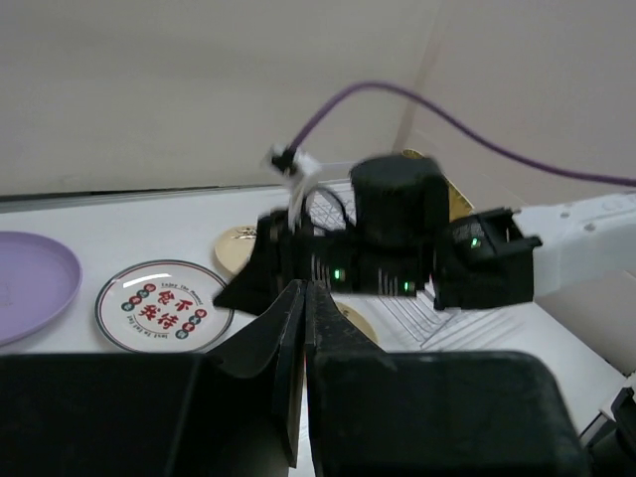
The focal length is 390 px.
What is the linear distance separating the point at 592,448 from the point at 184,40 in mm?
878

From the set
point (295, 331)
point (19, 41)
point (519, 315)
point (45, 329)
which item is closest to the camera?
point (295, 331)

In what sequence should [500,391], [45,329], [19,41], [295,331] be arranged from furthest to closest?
[19,41] > [45,329] > [295,331] > [500,391]

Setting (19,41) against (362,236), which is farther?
(19,41)

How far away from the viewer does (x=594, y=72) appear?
70.8 centimetres

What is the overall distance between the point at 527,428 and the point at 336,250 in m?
0.29

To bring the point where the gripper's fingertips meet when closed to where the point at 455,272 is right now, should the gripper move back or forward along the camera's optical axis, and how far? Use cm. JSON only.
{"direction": "forward", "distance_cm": 14.8}

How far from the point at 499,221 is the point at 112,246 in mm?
557

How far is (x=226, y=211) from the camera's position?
0.77 m

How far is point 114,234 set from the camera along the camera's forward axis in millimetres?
632

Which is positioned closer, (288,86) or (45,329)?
(45,329)

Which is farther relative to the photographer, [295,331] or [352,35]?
[352,35]

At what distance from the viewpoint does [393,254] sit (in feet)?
1.02

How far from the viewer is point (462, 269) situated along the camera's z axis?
29.6 centimetres

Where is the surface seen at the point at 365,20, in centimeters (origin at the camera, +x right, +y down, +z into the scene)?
(9.3, -47.0, 81.2)

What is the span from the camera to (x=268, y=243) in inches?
13.44

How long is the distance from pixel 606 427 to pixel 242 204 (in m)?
0.73

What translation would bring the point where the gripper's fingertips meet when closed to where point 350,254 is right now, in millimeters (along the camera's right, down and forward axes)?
(30, -7, 173)

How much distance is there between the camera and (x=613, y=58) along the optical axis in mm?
684

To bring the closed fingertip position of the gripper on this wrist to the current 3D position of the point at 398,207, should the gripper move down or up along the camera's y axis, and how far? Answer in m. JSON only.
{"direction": "up", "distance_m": 0.043}

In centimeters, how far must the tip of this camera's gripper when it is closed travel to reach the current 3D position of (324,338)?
6.3

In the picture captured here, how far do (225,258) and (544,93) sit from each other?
0.71m

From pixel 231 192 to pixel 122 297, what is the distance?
0.36 meters

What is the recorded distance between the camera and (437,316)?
2.305 ft

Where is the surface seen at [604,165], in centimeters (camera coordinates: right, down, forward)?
(53.4, -14.8, 72.4)

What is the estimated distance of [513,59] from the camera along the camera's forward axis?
2.682ft

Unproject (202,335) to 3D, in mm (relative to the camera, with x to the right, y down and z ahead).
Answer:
(-161, 124, 527)
